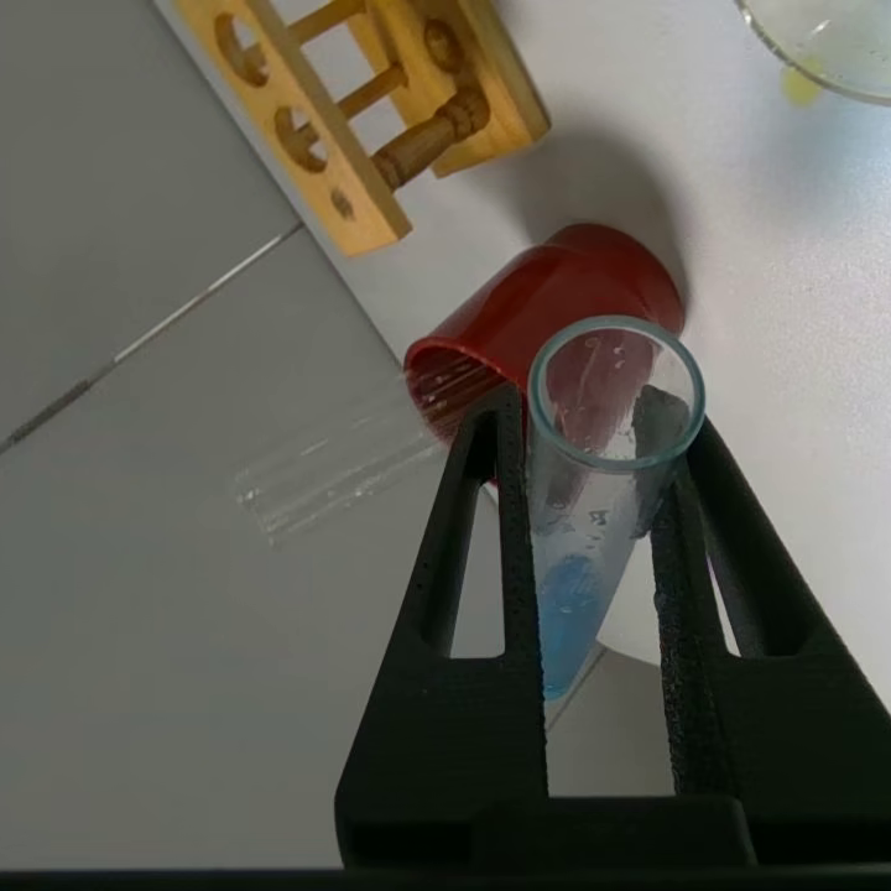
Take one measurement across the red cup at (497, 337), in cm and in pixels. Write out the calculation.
Physical span ≈ 11.0 cm
Opposite edges: (406, 380), (660, 262)
Span in pixels = sqrt((660 - 406)^2 + (380 - 262)^2) = 280 px
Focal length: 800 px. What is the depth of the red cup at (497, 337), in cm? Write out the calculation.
Distance from the camera = focal length * physical span / span in pixels = 800 * 11.0 / 280 = 31.4 cm
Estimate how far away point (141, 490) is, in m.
0.427
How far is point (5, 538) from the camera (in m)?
0.389
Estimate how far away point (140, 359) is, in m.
0.422
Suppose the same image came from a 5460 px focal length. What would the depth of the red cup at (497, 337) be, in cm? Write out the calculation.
Distance from the camera = focal length * physical span / span in pixels = 5460 * 11.0 / 280 = 214.5 cm
